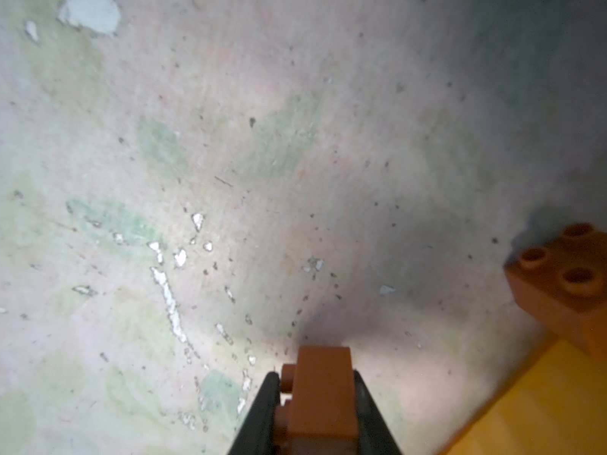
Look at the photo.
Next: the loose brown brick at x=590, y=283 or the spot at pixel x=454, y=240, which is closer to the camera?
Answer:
the loose brown brick at x=590, y=283
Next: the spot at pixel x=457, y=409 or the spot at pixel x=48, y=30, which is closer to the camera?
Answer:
the spot at pixel x=48, y=30
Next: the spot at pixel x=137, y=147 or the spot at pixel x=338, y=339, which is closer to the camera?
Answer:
the spot at pixel x=137, y=147
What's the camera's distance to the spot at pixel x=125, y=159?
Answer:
~8.9 centimeters
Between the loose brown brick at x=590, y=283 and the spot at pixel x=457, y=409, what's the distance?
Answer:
~8.3 centimeters
